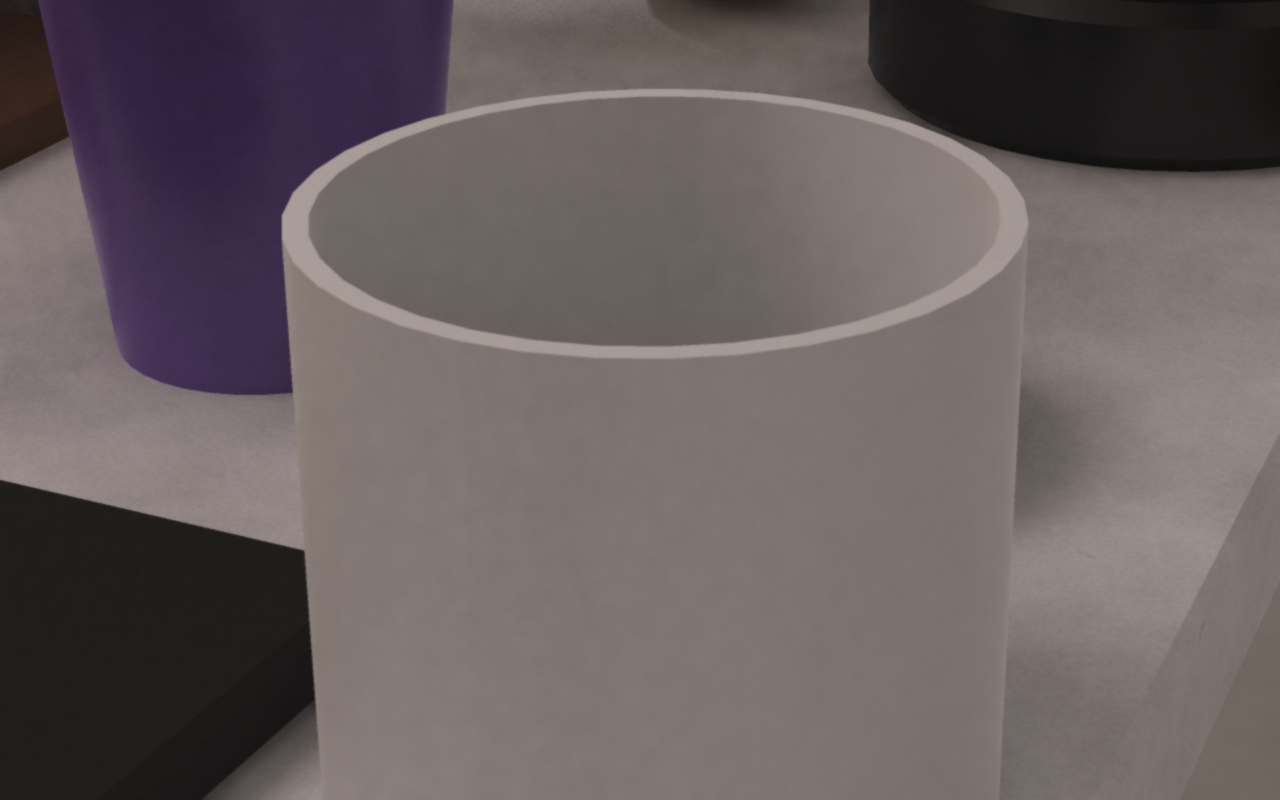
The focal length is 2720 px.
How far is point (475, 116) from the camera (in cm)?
34.1
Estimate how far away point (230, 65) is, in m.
0.426
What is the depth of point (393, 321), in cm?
28.3
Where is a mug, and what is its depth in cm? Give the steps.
Pixel: (652, 485)
Opposite edges: (297, 444), (1016, 444)
Apparent size = 1016 - 297 = 719 px
Actual size ≈ 8.1 cm
Distance from the camera = focal length · actual size / apparent size = 2720 · 8.1 / 719 = 30.6 cm
